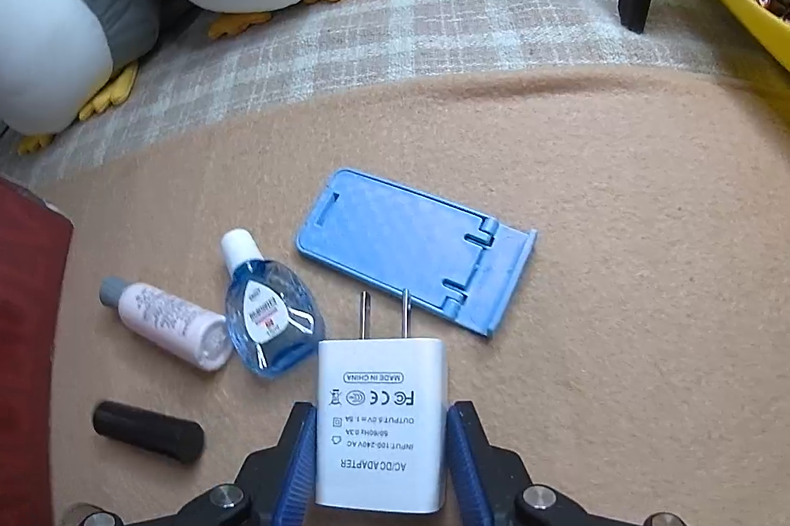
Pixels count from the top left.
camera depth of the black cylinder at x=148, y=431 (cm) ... 14
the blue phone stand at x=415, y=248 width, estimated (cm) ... 4
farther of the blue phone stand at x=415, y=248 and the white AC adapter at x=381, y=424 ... blue phone stand
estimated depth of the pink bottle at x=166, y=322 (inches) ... 6
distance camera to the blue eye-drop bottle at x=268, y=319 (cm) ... 13
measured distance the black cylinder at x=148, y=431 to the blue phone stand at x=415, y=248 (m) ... 0.12
